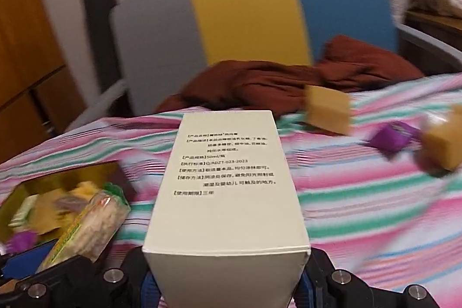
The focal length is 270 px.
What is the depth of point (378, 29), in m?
0.806
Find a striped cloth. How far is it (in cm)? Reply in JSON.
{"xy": [423, 241], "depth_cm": 17.4}
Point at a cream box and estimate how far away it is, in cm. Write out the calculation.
Pixel: (228, 198)
Edges: (151, 216), (301, 214)
Apparent span = √((301 - 151)² + (216 - 214)²) = 150 px
Real span ≈ 5.0 cm
Distance = focal length × real span / apparent span = 270 × 5.0 / 150 = 9.0 cm
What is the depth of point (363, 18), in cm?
80.2
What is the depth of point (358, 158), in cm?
28.9
